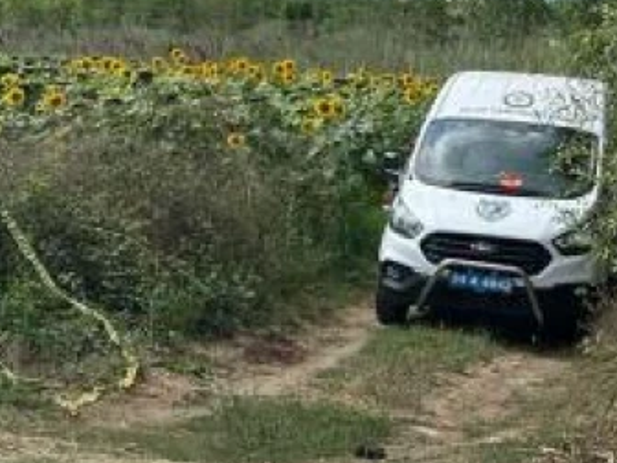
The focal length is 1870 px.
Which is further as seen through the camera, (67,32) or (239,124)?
(67,32)

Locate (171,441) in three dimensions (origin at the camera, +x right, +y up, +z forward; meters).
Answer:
(-0.70, -1.08, 9.59)

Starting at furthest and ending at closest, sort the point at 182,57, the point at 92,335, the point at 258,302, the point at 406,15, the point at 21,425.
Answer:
the point at 406,15 → the point at 182,57 → the point at 258,302 → the point at 92,335 → the point at 21,425

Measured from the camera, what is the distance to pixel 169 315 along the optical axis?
1277 cm

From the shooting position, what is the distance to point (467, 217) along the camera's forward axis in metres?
14.3

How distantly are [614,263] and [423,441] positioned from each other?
186 cm

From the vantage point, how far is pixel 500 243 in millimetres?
14067

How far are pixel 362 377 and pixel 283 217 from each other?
2.98 metres

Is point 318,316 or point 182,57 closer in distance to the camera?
point 318,316

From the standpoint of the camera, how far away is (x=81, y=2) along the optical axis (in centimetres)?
4168

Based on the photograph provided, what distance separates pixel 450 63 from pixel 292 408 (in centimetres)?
1697

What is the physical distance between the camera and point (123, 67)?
24.9m

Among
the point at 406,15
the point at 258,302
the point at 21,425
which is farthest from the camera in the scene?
the point at 406,15

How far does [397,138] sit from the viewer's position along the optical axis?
19022 mm

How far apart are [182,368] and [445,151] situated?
4.09 m

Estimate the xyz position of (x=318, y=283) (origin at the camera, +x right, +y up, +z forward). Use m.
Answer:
(0.08, -0.43, 15.70)

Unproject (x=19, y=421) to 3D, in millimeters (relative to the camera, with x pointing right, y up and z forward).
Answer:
(-1433, -948, 9230)

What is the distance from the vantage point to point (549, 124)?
15206mm

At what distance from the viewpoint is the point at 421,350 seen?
44.1 ft

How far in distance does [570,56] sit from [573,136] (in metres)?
1.31

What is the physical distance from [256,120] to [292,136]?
1.57 ft

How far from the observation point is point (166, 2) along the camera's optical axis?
40650 mm

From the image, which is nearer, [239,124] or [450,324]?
[450,324]
